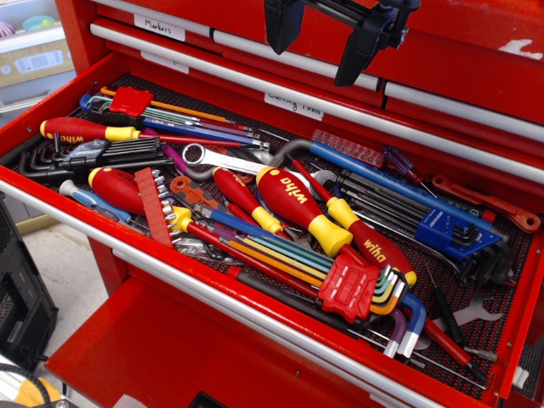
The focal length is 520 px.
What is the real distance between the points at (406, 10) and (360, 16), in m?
0.03
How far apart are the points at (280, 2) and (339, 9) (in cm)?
3.7
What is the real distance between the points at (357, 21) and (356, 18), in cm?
0.2
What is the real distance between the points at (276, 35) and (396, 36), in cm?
8.1
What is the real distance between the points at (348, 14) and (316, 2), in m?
0.02
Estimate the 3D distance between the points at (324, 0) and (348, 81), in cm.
4.9
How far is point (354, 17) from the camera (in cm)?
29.7
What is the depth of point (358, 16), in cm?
29.6
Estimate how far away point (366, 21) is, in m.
0.29
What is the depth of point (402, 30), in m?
0.29
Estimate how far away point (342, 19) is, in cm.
30.3
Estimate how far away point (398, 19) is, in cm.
28.5
